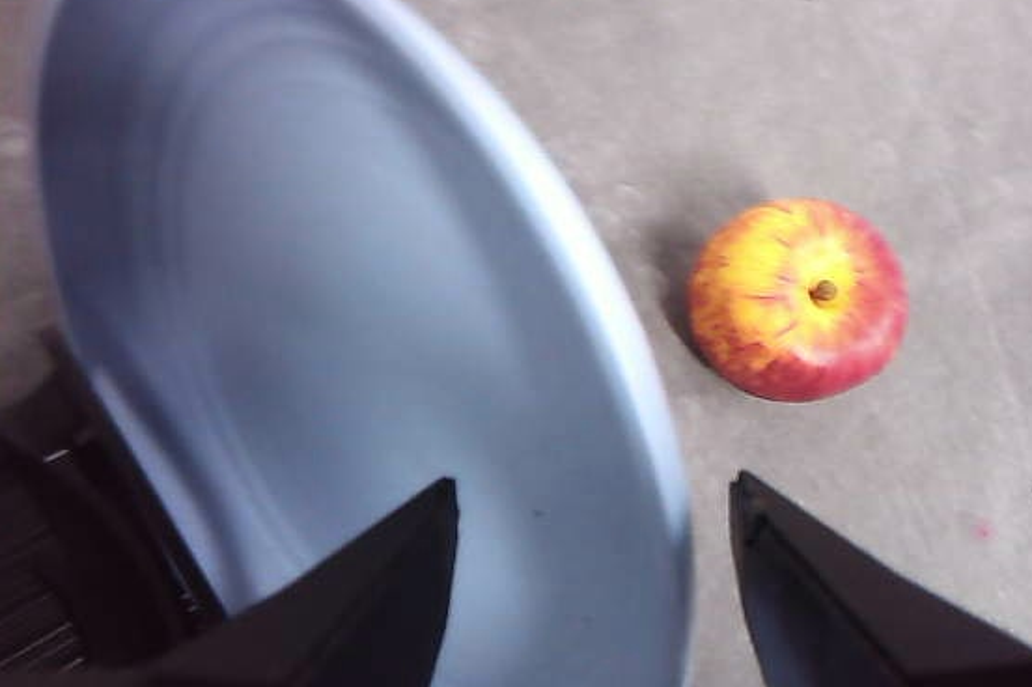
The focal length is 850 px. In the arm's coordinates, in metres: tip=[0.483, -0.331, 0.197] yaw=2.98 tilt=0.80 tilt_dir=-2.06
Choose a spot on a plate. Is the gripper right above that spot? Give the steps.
Plate: at (342, 294)
Where the gripper would land: (528, 569)
Offset right in the image ≈ -0.039 m
Offset up in the image ≈ 0.055 m
Image right, in the arm's axes = (cos(yaw), sin(yaw)) = (cos(2.98), sin(2.98)) = (-0.987, 0.161)
Image up, in the arm's axes = (-sin(yaw), cos(yaw)) = (-0.161, -0.987)
Move = offset right × image right + offset up × image up = -0.039 × (-0.987, 0.161) + 0.055 × (-0.161, -0.987) = (0.030, -0.061) m
New position = tip + move = (0.483, -0.331) + (0.030, -0.061) = (0.513, -0.392) m
Distance to move = √(0.030² + (-0.061)²) = 0.068 m
Lined up (within 0.02 m)? 0.068 ≥ 0.02, so no
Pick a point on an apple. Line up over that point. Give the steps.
Apple: at (797, 301)
Where the gripper would land: (528, 569)
Offset right in the image ≈ 0.107 m
Offset up in the image ≈ 0.097 m
Image right, in the arm's axes = (cos(yaw), sin(yaw)) = (cos(2.98), sin(2.98)) = (-0.987, 0.161)
Image up, in the arm's axes = (-sin(yaw), cos(yaw)) = (-0.161, -0.987)
Move = offset right × image right + offset up × image up = 0.107 × (-0.987, 0.161) + 0.097 × (-0.161, -0.987) = (-0.121, -0.079) m
New position = tip + move = (0.483, -0.331) + (-0.121, -0.079) = (0.362, -0.410) m
Distance to move = √((-0.121)² + (-0.079)²) = 0.145 m
Lined up before the move (within 0.02 m)? 0.145 ≥ 0.02, so no
